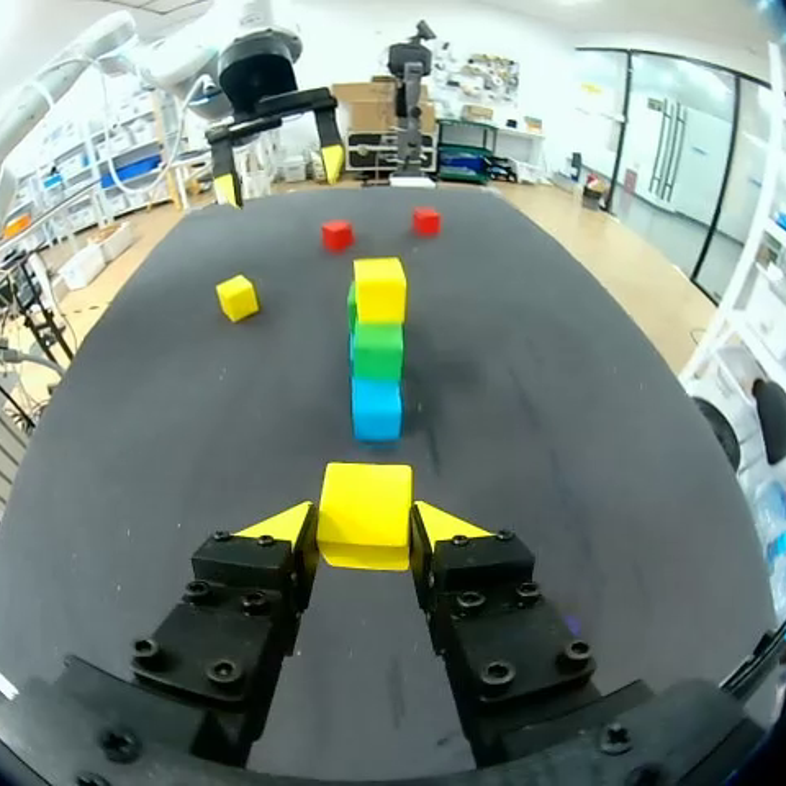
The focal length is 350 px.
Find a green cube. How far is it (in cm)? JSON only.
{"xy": [377, 343], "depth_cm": 20.9}
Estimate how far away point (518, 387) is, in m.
0.263
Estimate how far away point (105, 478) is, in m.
0.197
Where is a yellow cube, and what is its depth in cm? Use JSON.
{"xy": [377, 277], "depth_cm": 20.5}
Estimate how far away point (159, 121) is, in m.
2.520
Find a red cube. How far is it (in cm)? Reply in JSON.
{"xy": [338, 233], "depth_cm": 41.0}
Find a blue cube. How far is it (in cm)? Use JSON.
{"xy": [374, 400], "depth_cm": 21.8}
